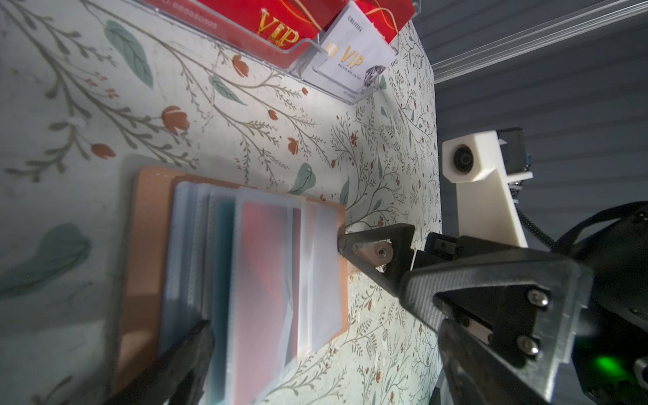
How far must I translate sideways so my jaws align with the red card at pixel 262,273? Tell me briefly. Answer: Should be 0.030 m left.
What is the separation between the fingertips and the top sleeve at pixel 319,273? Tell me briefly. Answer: Looks like 0.074 m.
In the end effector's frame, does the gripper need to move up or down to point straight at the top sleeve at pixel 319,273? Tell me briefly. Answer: Go down.
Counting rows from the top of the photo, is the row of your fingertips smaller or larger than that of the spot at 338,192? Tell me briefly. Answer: The row number is larger for the fingertips.
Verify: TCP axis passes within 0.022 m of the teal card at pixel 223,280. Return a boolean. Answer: False
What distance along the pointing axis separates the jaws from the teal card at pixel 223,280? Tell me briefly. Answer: The teal card at pixel 223,280 is 0.015 m ahead.
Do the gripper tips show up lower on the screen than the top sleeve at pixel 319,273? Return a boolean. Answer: True.
